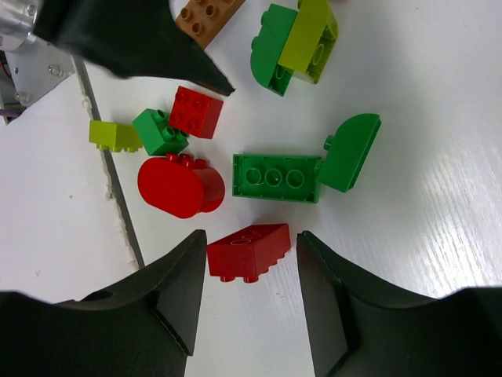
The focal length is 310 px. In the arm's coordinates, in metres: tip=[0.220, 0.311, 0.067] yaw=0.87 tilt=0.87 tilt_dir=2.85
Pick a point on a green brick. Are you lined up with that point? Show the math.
Green brick: pixel (262, 177)
Spot straight below the gripper: (300, 213)
Error right in the image ≈ -0.026 m
Error up in the image ≈ 0.026 m
Image right, in the arm's axes = (cos(yaw), sin(yaw)) = (cos(0.87), sin(0.87)) = (0.645, 0.764)
Image up, in the arm's axes = (-sin(yaw), cos(yaw)) = (-0.764, 0.645)
Move = error right × image right + error up × image up = -0.026 × (0.645, 0.764) + 0.026 × (-0.764, 0.645) = (-0.037, -0.003) m
Goal = tip + move = (0.220, 0.311) + (-0.037, -0.003) = (0.183, 0.308) m
Distance to move = √((-0.037)² + (-0.003)²) = 0.037 m
Lined up (within 0.02 m)? 0.037 ≥ 0.02, so no
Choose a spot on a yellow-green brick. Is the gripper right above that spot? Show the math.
Yellow-green brick: pixel (312, 37)
Spot straight below the gripper: (300, 213)
Error right in the image ≈ 0.016 m
Error up in the image ≈ 0.110 m
Image right, in the arm's axes = (cos(yaw), sin(yaw)) = (cos(0.87), sin(0.87)) = (0.645, 0.764)
Image up, in the arm's axes = (-sin(yaw), cos(yaw)) = (-0.764, 0.645)
Move = error right × image right + error up × image up = 0.016 × (0.645, 0.764) + 0.110 × (-0.764, 0.645) = (-0.074, 0.083) m
Goal = tip + move = (0.220, 0.311) + (-0.074, 0.083) = (0.146, 0.394) m
Distance to move = √((-0.074)² + 0.083²) = 0.111 m
Lined up (within 0.02 m)? 0.111 ≥ 0.02, so no
